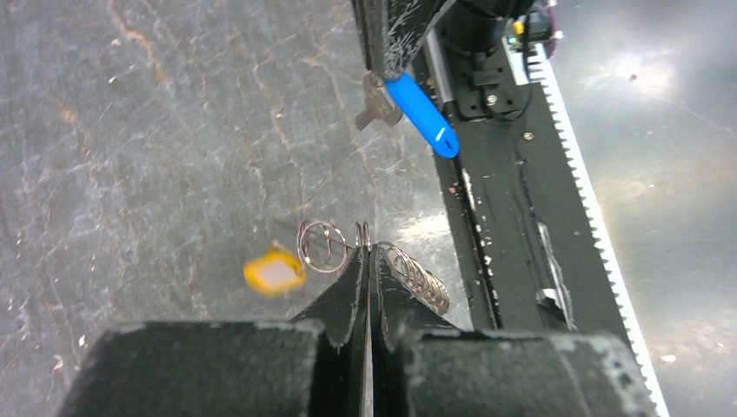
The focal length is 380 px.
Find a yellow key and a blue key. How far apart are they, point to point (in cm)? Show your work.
Yellow key: at (282, 275), depth ≈ 35.2 cm
Blue key: at (413, 102), depth ≈ 16.0 cm
Difference across the image ≈ 14.9 cm
Depth difference = 35.2 - 16.0 = 19.2 cm
Straight-line distance = √(difference across the image² + depth difference²) = √(14.9² + 19.2²) = 24.3 cm
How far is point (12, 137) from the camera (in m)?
0.38
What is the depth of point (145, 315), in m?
0.34
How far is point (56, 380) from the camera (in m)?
0.33
